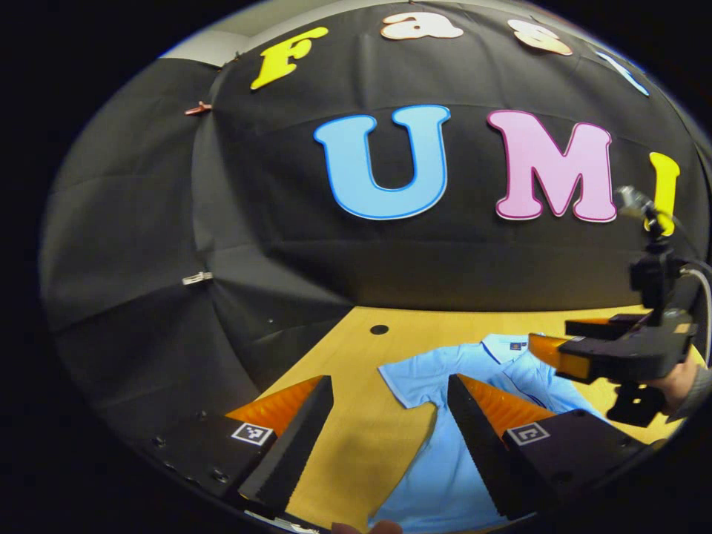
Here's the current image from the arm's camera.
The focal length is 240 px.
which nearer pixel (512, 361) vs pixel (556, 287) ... pixel (512, 361)
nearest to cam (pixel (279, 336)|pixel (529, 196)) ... pixel (529, 196)
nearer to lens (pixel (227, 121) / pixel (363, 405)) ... pixel (363, 405)
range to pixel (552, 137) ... 34.6cm
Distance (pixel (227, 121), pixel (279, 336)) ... 89.2cm
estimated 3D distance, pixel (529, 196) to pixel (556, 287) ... 29.7cm
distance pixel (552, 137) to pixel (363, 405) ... 82.3cm
